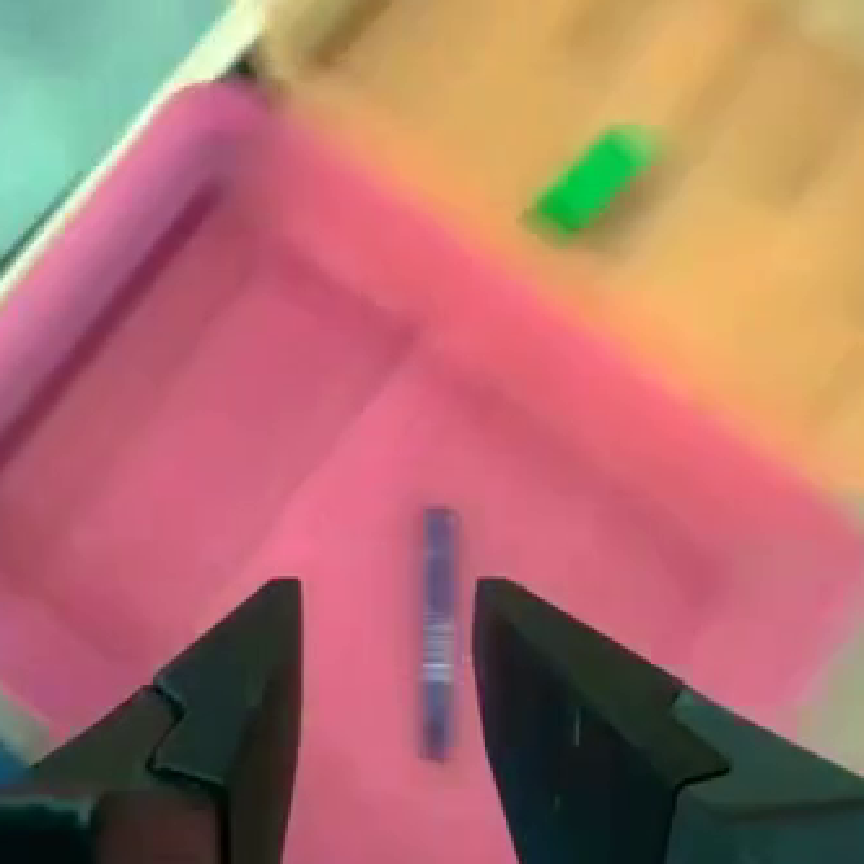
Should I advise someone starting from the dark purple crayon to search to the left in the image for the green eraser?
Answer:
No.
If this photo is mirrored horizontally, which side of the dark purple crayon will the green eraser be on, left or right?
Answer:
Left.
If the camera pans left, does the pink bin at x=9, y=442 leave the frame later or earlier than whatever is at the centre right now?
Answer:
Later.
